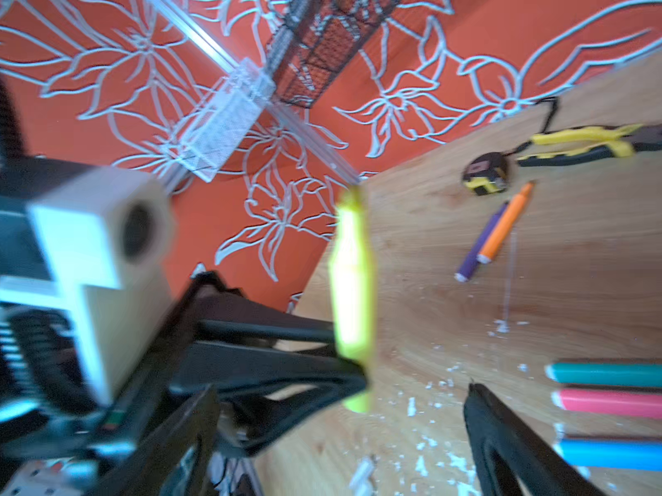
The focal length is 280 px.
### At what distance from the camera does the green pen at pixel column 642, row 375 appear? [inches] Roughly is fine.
Around 8 in.

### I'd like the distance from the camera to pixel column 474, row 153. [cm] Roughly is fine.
Around 50 cm.

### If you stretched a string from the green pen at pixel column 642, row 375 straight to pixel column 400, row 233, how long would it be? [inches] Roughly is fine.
Around 15 in.

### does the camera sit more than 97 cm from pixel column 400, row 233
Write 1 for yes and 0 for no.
0

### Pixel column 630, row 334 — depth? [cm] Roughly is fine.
Around 22 cm.

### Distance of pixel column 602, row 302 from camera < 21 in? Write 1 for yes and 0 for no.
1

